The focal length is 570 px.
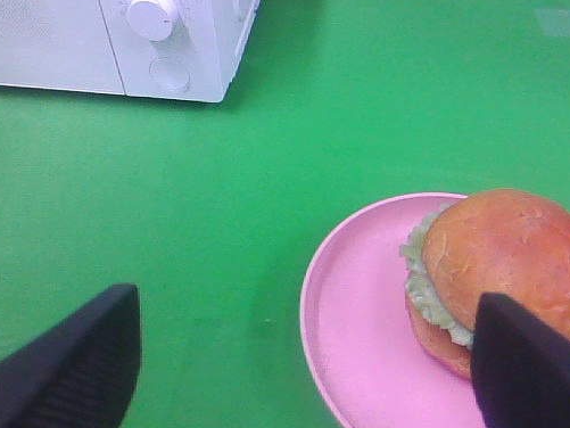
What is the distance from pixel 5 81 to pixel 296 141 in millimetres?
269

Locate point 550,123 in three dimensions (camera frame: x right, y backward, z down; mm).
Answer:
(243, -509, -83)

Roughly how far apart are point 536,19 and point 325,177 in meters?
0.340

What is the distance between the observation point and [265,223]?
44.7cm

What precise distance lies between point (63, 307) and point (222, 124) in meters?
0.209

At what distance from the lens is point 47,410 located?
0.080 m

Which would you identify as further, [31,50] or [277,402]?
[31,50]

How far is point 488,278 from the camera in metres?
0.311

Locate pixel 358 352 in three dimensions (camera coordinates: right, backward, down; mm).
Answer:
(48, -373, 89)

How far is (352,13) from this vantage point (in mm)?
637

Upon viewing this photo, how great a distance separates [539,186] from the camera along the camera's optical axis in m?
0.461

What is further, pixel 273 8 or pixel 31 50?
pixel 273 8

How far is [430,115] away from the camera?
52.1cm

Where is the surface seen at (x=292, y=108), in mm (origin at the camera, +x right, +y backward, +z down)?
(7, -534, -100)

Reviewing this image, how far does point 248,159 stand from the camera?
1.616ft

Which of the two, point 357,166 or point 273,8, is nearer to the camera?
point 357,166

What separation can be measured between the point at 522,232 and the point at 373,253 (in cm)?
12.7

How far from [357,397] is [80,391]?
0.287 metres

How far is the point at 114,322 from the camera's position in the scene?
104 mm

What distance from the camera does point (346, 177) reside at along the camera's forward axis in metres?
0.475

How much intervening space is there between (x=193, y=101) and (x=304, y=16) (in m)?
0.184

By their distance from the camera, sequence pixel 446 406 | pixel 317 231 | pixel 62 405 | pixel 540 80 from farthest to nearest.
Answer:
pixel 540 80 > pixel 317 231 > pixel 446 406 > pixel 62 405

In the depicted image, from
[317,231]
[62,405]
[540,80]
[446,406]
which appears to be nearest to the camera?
[62,405]
